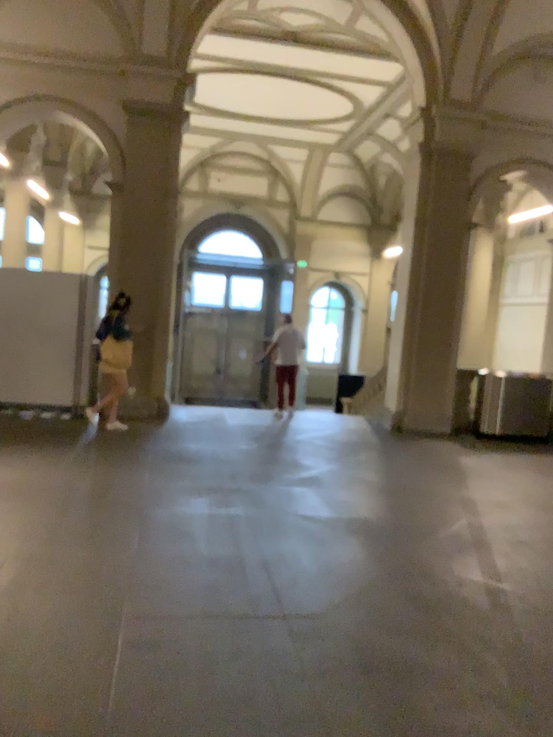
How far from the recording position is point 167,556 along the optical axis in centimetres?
386

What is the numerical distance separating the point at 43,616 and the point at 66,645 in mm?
307

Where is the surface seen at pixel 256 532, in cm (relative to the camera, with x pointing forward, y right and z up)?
(438, -15, -117)

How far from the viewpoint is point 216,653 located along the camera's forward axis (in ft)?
9.20

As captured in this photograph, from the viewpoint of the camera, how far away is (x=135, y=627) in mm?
2971

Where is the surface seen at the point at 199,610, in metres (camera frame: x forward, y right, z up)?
(3.19, -0.40, -1.25)

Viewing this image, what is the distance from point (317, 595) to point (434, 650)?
729 mm

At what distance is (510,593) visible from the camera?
3713 mm

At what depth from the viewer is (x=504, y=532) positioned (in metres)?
4.80

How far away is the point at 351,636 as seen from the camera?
3.05 metres

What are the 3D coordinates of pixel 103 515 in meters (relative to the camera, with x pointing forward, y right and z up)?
(4.45, -1.24, -1.06)

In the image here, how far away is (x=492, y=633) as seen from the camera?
3.20 m

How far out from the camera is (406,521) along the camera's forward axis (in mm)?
4887

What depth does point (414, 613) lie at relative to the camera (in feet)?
11.0
